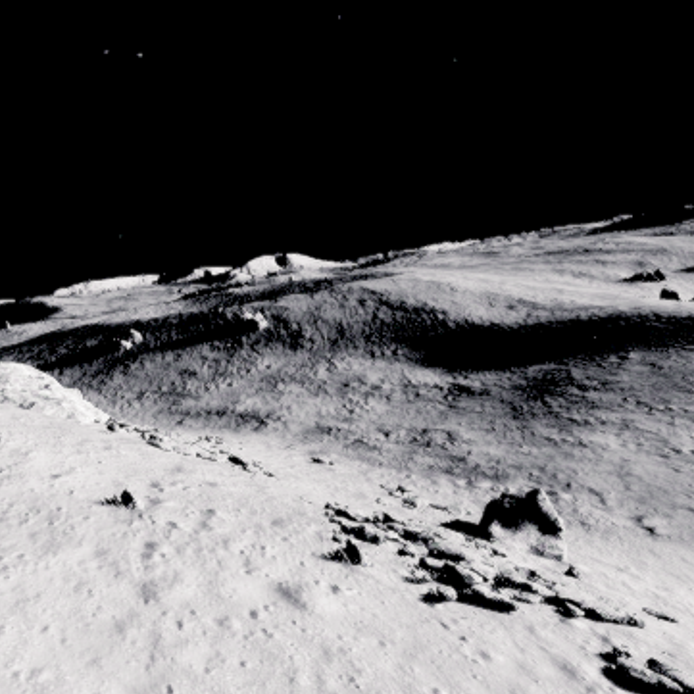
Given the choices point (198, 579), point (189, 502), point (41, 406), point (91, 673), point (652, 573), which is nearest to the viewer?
point (91, 673)

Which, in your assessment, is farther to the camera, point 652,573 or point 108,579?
point 652,573

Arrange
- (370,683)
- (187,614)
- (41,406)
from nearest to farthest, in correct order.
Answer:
(370,683) < (187,614) < (41,406)

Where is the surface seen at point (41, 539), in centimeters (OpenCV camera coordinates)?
(-760, 469, 1507)

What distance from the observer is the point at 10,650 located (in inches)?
420

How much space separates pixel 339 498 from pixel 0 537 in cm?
1674

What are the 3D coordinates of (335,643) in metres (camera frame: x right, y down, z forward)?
(-0.40, 5.65, 13.23)

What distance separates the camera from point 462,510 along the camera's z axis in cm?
3249

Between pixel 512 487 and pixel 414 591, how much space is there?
890 inches

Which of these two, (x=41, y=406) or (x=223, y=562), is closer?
(x=223, y=562)

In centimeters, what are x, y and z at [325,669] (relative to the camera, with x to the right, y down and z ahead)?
(-55, 569, 1226)

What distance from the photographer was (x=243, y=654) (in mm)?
12181

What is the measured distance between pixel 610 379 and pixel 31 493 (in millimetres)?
55849

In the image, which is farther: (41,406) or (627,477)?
(627,477)

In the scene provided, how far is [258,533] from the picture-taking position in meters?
18.9

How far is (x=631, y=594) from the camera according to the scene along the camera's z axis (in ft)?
75.8

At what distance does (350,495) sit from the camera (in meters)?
32.1

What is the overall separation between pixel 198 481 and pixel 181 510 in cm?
446

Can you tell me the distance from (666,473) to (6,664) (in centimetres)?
3582

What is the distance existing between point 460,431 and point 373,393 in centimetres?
1982

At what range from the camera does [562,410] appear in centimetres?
5609

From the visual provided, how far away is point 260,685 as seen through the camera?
37.4 feet

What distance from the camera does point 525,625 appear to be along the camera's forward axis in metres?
16.2
